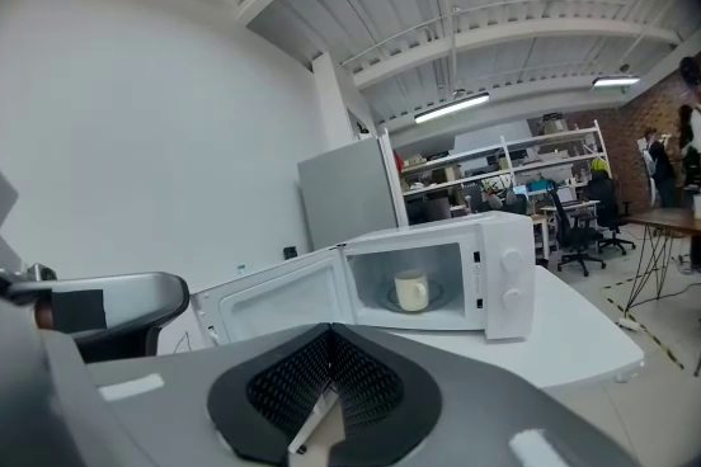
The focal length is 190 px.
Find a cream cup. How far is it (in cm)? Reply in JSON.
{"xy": [410, 291], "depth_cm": 43.3}
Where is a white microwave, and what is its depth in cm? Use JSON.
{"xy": [503, 273], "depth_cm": 27.0}
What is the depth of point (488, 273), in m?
0.289
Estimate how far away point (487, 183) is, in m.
1.460
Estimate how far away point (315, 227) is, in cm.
103.8
